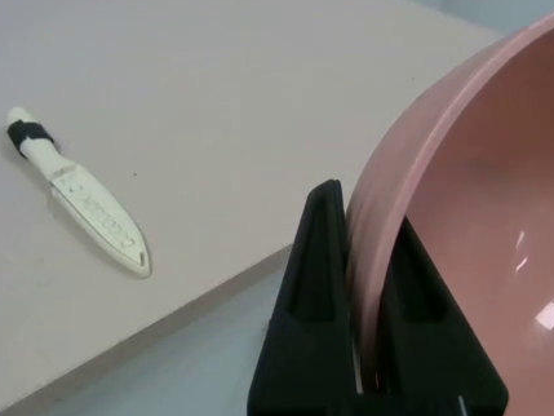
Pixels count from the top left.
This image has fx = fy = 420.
Seen from the camera, of the spot at pixel (80, 335) and the spot at pixel (328, 153) the further one is the spot at pixel (328, 153).
The camera is separated from the spot at pixel (324, 146) by 37 cm.
Taking depth into account, the spot at pixel (80, 335) and the spot at pixel (45, 220) are 10 cm apart.
Of the spot at pixel (504, 94) and the spot at pixel (155, 207), the more remote from the camera is the spot at pixel (155, 207).
The actual distance between the spot at pixel (324, 146) and the spot at pixel (504, 94) is close to 25 cm.
